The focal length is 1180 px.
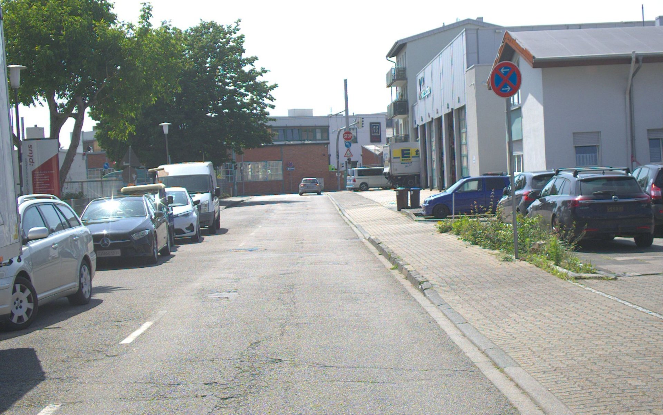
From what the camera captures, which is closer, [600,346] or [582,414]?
[582,414]

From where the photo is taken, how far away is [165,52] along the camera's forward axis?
43.9 m

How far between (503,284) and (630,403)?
800cm

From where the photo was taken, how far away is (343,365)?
995cm

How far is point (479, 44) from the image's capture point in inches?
2425

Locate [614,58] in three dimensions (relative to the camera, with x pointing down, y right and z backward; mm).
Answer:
(-5021, 9970, -41304)

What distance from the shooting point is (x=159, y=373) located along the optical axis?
383 inches

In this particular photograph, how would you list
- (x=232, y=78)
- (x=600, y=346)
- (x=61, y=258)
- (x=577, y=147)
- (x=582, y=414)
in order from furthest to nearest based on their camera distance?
(x=232, y=78)
(x=577, y=147)
(x=61, y=258)
(x=600, y=346)
(x=582, y=414)

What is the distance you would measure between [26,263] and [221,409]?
444cm

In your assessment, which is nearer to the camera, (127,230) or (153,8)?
(127,230)

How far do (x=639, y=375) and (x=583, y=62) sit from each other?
3463 centimetres

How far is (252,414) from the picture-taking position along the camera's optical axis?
316 inches

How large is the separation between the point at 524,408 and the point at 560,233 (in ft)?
39.6

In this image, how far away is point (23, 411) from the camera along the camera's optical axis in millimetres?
8343

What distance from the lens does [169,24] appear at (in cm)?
4498

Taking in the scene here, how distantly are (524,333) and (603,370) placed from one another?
7.02 feet

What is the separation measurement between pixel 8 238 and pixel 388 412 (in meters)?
4.79

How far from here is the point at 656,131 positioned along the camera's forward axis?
42342 millimetres

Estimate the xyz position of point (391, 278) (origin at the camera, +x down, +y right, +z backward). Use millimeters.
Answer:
(1152, 956, -18233)

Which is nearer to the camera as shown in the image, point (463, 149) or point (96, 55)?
point (96, 55)

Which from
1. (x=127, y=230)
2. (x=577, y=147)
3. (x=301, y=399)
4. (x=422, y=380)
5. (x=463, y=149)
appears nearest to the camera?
(x=301, y=399)

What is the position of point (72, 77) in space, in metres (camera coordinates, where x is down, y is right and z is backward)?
(-4.46, -9.23, -42.46)

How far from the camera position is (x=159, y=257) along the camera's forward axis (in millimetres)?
24384
